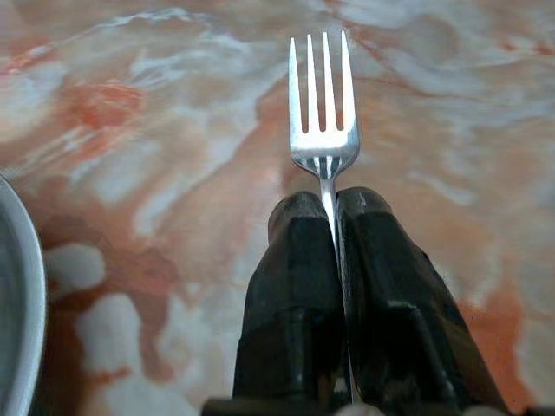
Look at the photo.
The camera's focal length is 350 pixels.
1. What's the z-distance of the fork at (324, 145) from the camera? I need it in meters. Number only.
0.118
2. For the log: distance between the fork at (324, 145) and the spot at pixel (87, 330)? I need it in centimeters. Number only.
10.6
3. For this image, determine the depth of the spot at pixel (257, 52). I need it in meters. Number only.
0.227
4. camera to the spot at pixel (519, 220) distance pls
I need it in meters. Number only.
0.150
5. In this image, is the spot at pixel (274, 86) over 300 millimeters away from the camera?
no
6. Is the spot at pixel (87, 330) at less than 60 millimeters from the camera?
no
